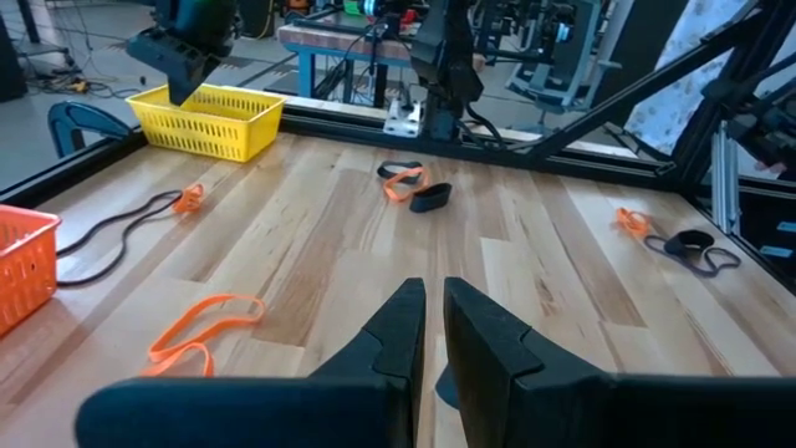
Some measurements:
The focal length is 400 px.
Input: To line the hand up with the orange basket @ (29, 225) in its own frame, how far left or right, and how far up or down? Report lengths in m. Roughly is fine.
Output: Shift 0.25 m left and 0.03 m down.
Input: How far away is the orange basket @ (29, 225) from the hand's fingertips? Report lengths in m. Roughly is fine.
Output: It's 0.29 m.
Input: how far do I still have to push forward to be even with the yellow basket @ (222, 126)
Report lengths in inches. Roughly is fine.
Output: 14 in or so.
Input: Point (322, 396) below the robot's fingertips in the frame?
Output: Yes.
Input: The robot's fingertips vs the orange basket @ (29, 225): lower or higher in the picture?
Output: The robot's fingertips are lower in the picture.
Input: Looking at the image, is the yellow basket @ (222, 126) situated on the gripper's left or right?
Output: Left, judging by the image.
